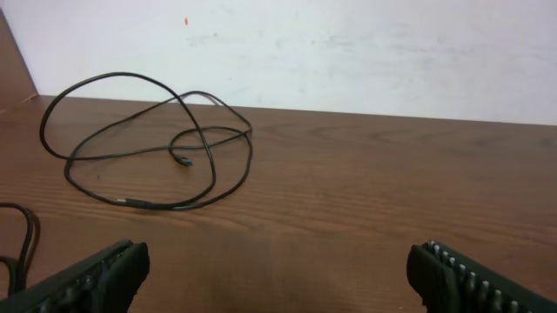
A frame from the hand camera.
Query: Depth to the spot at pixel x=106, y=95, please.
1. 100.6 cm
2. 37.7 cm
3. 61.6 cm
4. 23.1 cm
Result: 3.
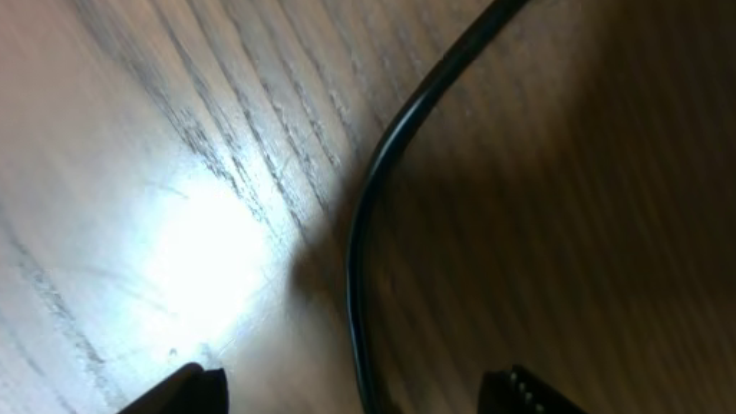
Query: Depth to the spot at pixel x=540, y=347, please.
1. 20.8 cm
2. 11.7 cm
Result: 2.
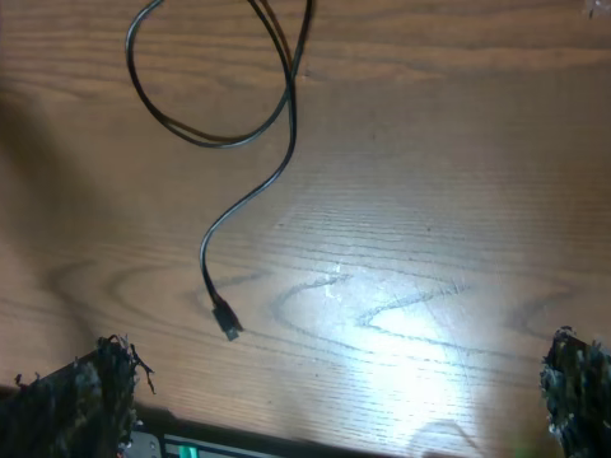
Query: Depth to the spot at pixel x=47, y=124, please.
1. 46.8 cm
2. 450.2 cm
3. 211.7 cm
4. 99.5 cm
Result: 1.
